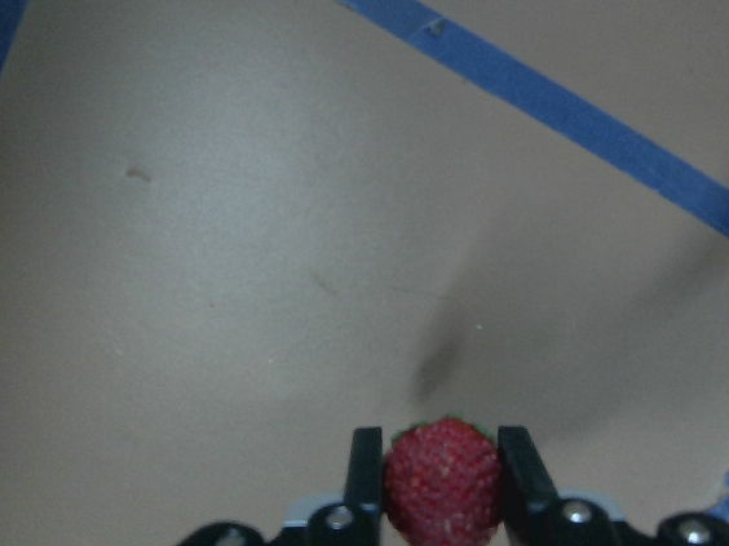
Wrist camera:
Measured at the fingertips, my distance to the strawberry located at 443,492 is 27mm.
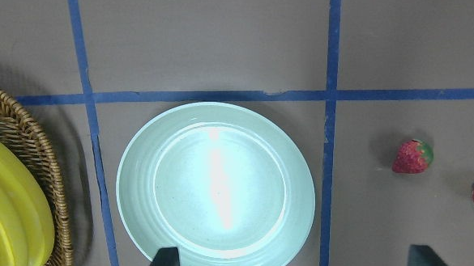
Measured at the fingertips, my distance to the plate located at 215,193 is 236mm.
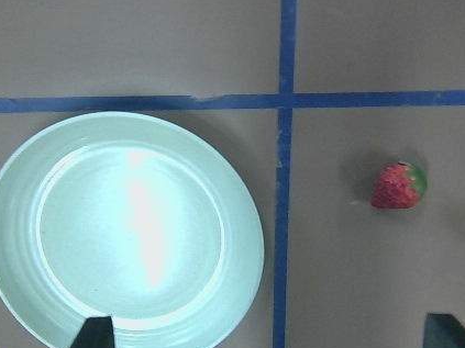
Measured at the fingertips, my distance to the plate located at 124,237 is 232mm.
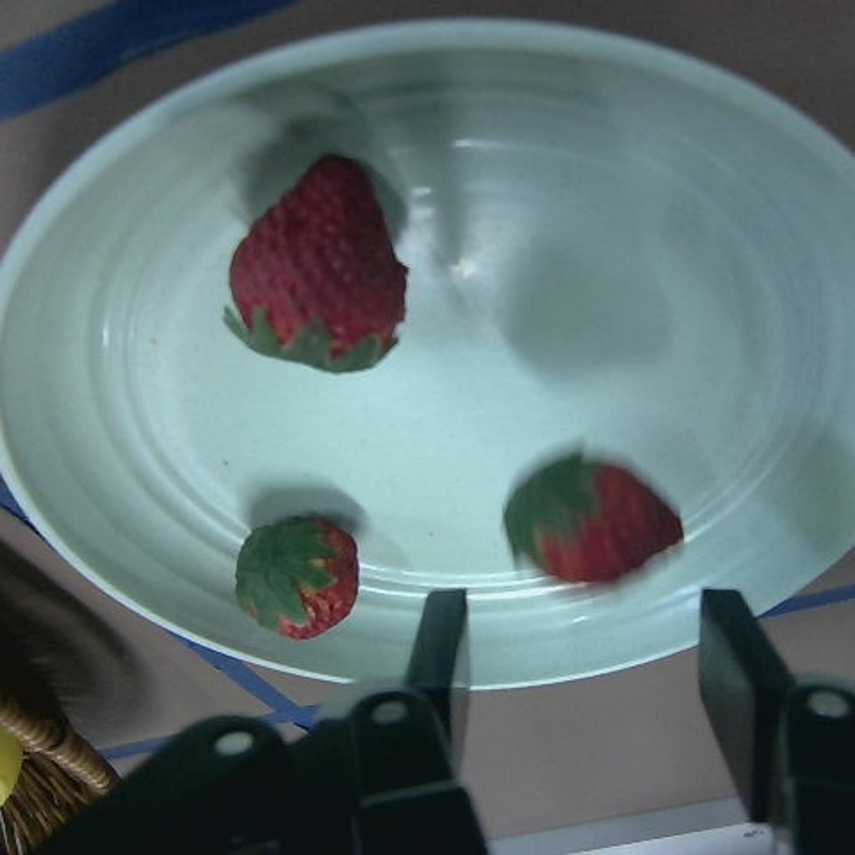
Measured at the fingertips, my distance to the glossy plate located at 798,232 is 84mm.
